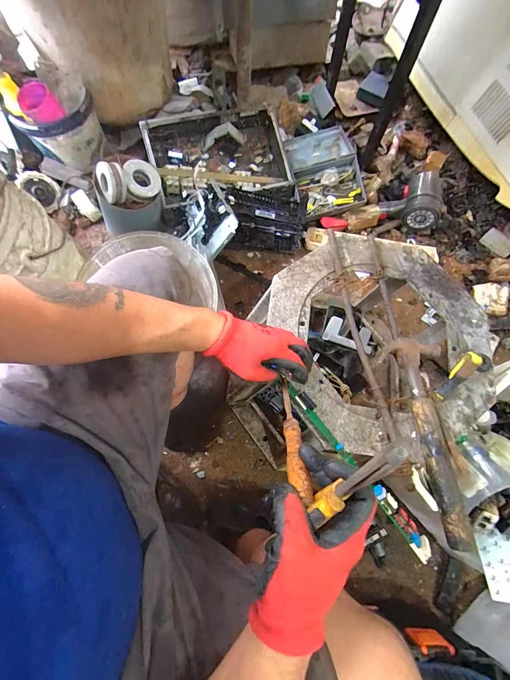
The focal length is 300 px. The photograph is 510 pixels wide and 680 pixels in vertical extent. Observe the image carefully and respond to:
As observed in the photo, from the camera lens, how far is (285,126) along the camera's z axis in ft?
3.745

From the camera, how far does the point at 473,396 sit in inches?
19.69

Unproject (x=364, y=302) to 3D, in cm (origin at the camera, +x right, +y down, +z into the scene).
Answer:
(29.1, -10.1, 80.7)

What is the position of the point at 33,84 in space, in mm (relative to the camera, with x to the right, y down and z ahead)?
(-559, -645, 766)

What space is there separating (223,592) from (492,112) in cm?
134.8

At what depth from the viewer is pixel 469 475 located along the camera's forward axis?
0.511m

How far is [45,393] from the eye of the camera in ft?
1.153

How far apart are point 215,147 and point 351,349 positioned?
0.799 m

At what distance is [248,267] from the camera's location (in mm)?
952

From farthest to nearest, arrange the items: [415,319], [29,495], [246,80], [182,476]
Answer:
[246,80] > [415,319] > [182,476] > [29,495]

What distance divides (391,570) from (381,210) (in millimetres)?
979

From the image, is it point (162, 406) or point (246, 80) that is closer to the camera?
point (162, 406)

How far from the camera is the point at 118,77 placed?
0.874m

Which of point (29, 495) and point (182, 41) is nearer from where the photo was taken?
point (29, 495)

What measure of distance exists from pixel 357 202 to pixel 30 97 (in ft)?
3.079

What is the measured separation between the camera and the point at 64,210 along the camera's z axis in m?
0.909

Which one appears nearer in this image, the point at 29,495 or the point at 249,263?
the point at 29,495

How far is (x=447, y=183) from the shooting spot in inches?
41.22

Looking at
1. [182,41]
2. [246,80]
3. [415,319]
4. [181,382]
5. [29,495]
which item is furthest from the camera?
[182,41]

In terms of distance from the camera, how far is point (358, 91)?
1155 millimetres

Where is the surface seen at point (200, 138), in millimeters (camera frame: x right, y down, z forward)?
(-181, -674, 1013)

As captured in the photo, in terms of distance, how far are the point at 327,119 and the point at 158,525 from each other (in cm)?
135.9

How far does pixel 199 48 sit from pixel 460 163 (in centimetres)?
112.6
